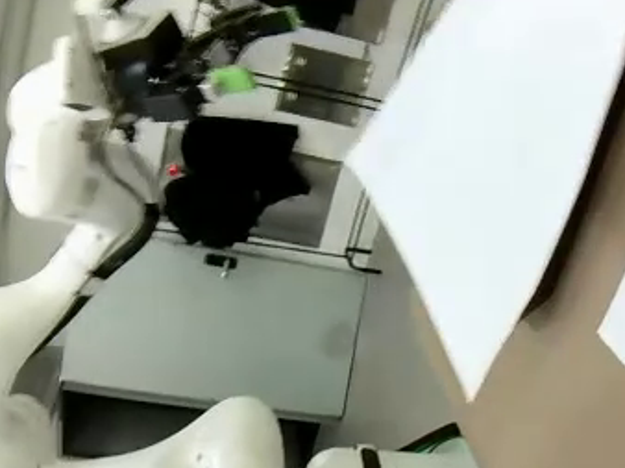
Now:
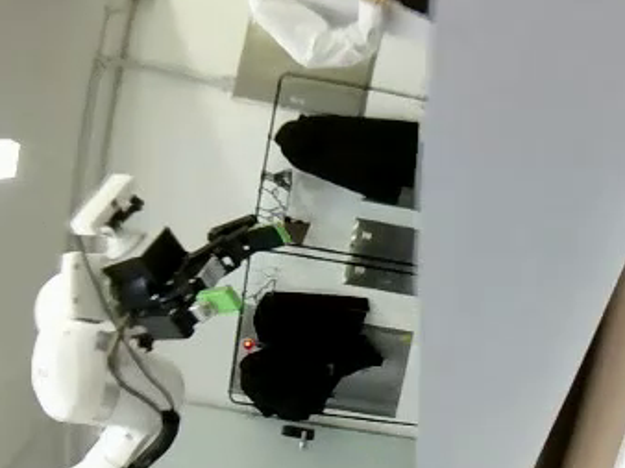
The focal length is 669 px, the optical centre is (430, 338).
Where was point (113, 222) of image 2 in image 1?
[117, 5]
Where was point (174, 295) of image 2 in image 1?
[179, 76]
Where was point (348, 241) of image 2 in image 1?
[282, 66]
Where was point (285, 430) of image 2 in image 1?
[208, 258]
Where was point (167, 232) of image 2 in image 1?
[170, 16]
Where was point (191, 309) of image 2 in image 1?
[200, 88]
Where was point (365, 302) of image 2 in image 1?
[294, 129]
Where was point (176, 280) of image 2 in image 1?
[179, 62]
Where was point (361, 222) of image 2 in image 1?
[296, 48]
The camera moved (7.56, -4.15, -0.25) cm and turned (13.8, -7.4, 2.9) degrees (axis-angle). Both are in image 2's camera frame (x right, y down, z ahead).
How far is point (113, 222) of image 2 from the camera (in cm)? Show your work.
Match in image 1: (117, 5)
Lens distortion: too large to triangulate
Depth by eye ≈ 57.5 cm
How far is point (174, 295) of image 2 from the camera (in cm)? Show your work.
Match in image 1: (179, 76)
Lens distortion: too large to triangulate
Depth by eye ≈ 57.4 cm
